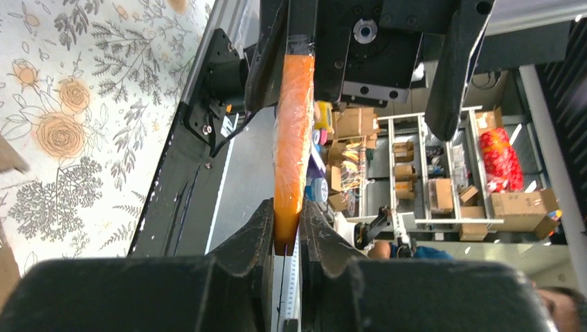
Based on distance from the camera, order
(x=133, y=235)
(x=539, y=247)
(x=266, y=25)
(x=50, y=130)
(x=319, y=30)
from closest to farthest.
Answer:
(x=266, y=25), (x=319, y=30), (x=50, y=130), (x=133, y=235), (x=539, y=247)

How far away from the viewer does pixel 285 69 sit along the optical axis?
0.441 ft

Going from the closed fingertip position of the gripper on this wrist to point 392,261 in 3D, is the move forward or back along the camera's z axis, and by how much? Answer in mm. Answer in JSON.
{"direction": "back", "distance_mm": 115}

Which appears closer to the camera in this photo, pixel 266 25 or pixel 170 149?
pixel 266 25

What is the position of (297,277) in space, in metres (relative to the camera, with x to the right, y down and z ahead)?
(0.006, 0.274, 0.754)

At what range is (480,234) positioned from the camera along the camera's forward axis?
3379mm

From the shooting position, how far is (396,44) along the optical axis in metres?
0.200

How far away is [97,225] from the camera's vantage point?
0.951 feet

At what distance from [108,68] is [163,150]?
111 mm

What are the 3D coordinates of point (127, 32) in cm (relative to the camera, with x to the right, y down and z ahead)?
(-19.1, -15.7, 33.7)

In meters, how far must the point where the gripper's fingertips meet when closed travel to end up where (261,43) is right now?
0.084

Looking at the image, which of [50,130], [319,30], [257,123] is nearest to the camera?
[319,30]

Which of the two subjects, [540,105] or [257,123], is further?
[540,105]

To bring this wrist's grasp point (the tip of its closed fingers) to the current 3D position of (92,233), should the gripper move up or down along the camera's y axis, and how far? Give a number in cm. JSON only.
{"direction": "down", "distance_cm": 4.3}

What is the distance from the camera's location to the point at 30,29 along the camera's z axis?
0.247 meters

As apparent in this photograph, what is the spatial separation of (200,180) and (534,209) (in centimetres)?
373.9

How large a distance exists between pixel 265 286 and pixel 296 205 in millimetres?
49

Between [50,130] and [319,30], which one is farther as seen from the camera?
[50,130]

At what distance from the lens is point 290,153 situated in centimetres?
12.7

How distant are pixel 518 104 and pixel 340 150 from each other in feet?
7.737

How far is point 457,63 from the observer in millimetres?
138

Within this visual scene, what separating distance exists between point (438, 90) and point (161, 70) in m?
0.346

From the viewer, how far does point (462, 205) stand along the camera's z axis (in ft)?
11.235

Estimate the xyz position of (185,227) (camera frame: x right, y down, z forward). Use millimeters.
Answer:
(-148, 78, 400)

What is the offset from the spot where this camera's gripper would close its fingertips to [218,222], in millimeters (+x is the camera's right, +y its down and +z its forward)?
(-118, 65, 319)

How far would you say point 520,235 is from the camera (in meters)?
3.414

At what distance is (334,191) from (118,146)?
275.3cm
